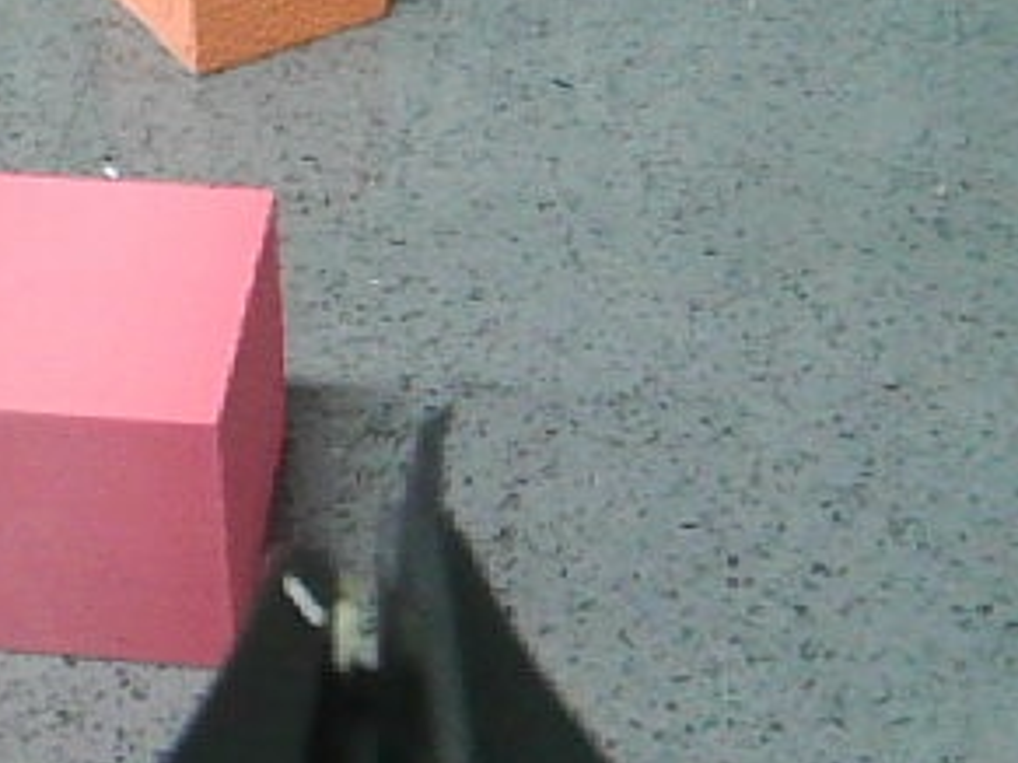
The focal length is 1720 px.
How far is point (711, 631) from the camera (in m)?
0.30
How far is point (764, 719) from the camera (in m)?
0.29
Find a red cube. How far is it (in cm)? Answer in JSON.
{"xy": [57, 397], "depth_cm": 26.7}
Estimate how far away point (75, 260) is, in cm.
29.4
